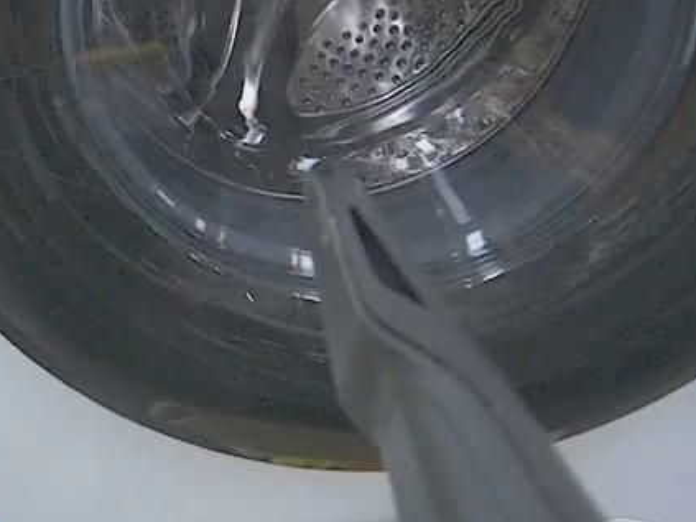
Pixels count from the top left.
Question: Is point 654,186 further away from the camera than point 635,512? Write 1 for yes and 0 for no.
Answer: 0

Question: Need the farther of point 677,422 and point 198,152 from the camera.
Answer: Point 677,422.

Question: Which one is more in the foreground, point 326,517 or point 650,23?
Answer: Point 650,23.

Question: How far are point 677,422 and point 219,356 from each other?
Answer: ~11.4 inches.

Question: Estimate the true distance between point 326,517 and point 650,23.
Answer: ~14.3 inches.

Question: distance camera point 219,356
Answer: ~18.3 inches.

